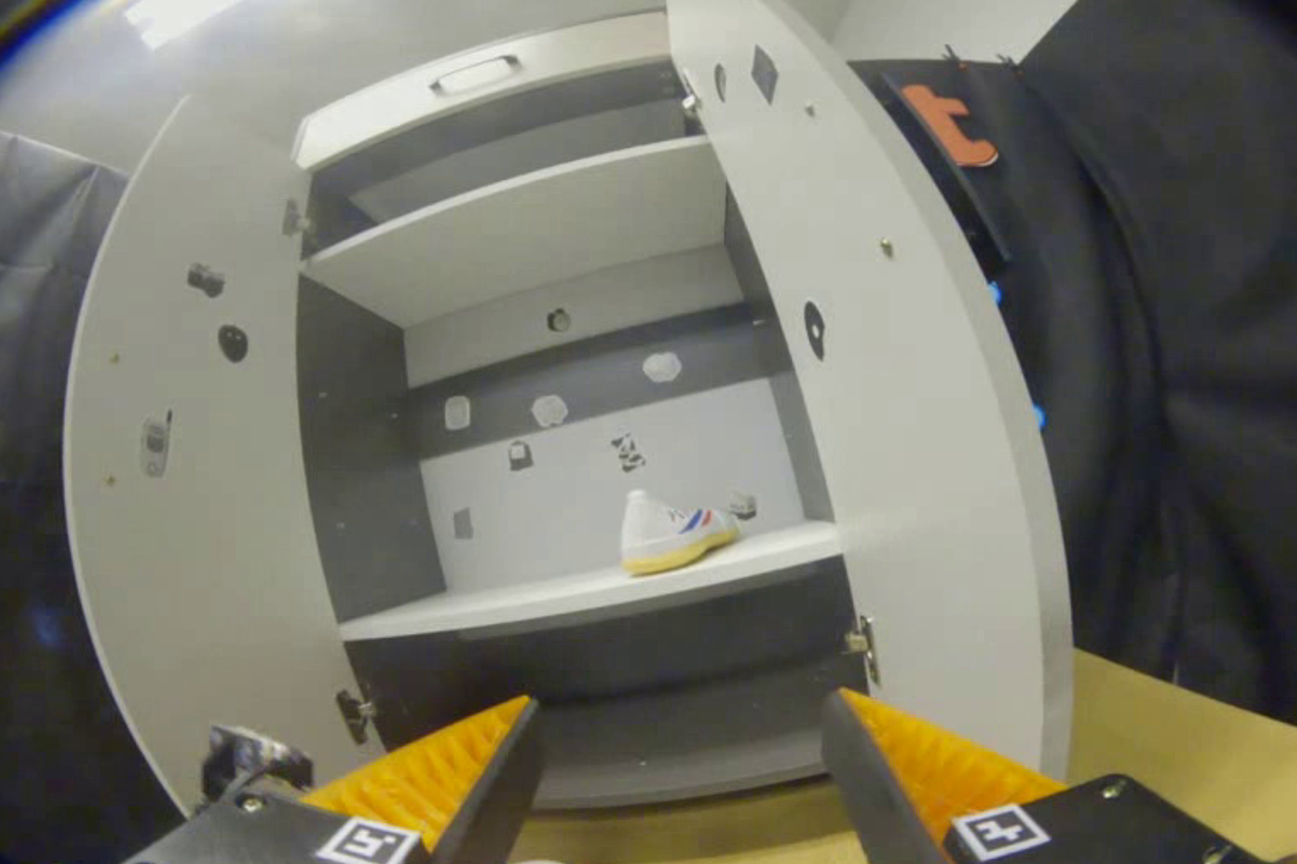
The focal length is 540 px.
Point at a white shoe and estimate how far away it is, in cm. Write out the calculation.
Location: (667, 536)
Opposite edges: (623, 530), (716, 545)
Span in the image = sqrt((716 - 623)^2 + (545 - 530)^2) = 94 px
Actual span: about 8.1 cm
Distance = focal length * actual span / span in the image = 540 * 8.1 / 94 = 46.5 cm
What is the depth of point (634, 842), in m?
0.43
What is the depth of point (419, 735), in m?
0.49
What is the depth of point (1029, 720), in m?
0.15
